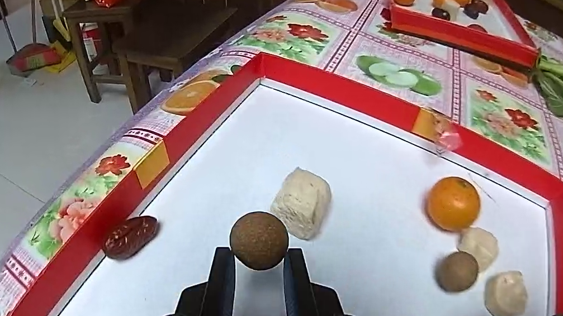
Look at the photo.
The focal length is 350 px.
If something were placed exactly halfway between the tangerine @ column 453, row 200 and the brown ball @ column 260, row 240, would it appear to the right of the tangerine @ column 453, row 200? no
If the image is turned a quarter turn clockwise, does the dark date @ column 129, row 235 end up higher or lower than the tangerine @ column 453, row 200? higher
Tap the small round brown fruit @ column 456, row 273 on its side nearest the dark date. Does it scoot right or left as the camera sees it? right
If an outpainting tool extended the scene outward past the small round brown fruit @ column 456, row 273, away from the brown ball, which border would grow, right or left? right
